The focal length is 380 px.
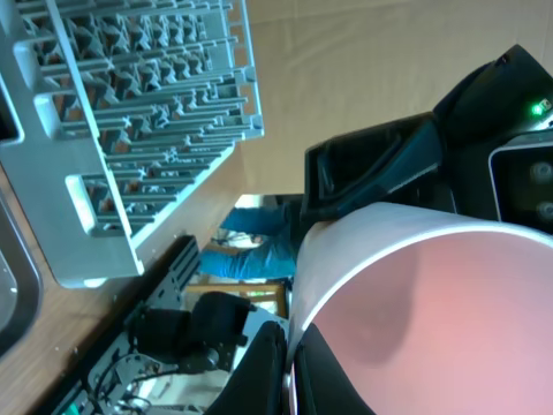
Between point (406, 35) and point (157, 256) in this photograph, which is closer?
point (157, 256)

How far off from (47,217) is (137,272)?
9.8cm

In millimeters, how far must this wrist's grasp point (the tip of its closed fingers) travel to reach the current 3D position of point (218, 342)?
359

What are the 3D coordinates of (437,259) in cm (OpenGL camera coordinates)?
(5.1, -1.7, -11.8)

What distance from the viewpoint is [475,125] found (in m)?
0.200

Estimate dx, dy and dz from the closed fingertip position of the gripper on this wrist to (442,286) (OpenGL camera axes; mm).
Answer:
(54, 8, -27)

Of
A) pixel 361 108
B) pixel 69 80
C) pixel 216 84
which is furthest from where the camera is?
pixel 361 108

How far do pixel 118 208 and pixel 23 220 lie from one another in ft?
0.330

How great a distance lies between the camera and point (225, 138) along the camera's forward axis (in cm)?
66.0

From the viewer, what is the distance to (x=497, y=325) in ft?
0.358

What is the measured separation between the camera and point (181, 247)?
2.084 feet

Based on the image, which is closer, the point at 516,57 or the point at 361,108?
the point at 516,57

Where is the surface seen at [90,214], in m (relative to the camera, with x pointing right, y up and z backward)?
(-0.176, -0.007, -0.356)

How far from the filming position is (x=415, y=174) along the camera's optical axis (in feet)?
0.610

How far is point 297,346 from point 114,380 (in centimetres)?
45.5

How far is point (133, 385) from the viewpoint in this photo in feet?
1.582

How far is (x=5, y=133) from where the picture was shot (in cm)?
33.6

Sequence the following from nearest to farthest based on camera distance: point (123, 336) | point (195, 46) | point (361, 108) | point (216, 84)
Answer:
point (123, 336), point (195, 46), point (216, 84), point (361, 108)

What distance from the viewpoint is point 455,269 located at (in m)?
0.115

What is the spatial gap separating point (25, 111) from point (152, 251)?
0.295 m

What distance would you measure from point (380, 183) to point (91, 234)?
0.292 meters

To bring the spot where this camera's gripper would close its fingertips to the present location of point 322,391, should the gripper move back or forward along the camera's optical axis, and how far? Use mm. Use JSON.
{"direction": "back", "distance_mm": 36}

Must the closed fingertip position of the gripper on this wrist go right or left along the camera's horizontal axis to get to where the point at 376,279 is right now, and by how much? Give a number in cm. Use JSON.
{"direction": "right", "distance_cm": 3.5}

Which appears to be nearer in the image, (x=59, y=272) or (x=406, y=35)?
(x=59, y=272)

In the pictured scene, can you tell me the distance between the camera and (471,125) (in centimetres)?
20.1

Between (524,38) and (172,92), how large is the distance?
67.8 cm

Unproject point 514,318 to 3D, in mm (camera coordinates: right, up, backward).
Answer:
(68, -32, -104)
